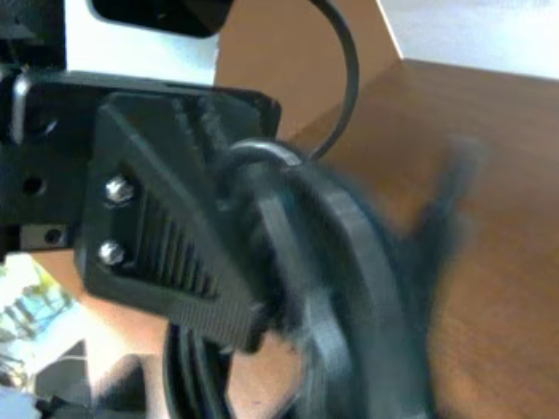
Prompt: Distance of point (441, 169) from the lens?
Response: 72.5 cm

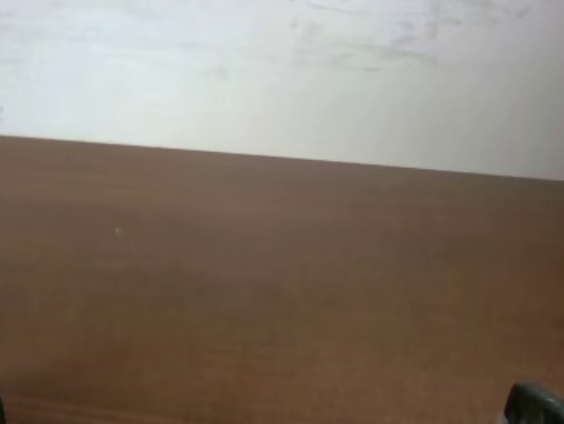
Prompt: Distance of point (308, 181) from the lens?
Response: 57.7 cm

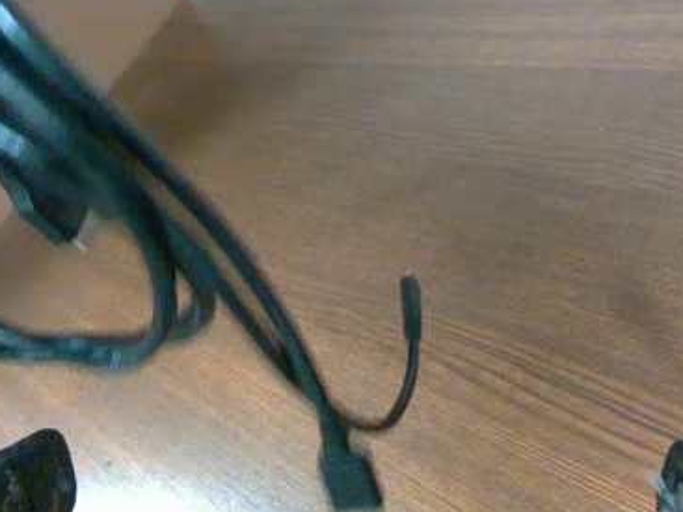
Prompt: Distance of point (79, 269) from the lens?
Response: 72.2 cm

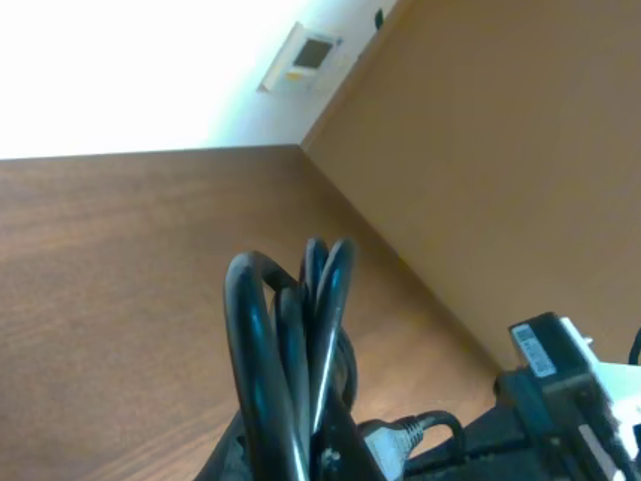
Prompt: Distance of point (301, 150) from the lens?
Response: 106.6 cm

